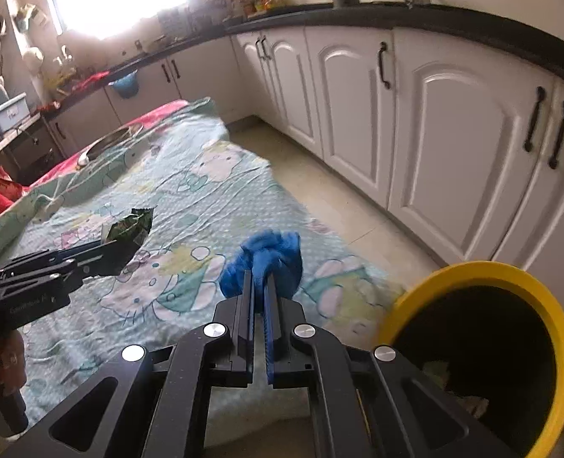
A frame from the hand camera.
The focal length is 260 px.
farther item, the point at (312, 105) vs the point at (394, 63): the point at (312, 105)
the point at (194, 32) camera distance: 147 cm
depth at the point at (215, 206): 28 cm
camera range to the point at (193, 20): 141 cm
